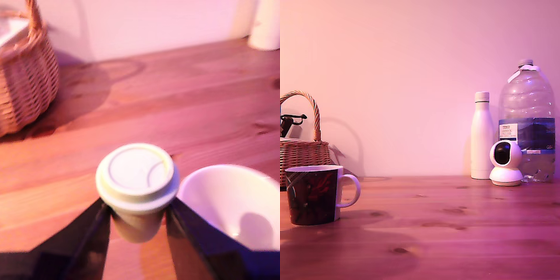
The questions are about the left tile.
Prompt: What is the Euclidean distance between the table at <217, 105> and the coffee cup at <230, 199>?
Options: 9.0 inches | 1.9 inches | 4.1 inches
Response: 9.0 inches

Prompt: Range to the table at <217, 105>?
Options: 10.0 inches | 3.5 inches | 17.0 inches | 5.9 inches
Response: 17.0 inches

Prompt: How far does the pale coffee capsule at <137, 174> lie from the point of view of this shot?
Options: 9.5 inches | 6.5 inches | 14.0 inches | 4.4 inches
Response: 4.4 inches

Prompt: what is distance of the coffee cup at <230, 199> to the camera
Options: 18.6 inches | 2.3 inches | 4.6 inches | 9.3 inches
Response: 9.3 inches

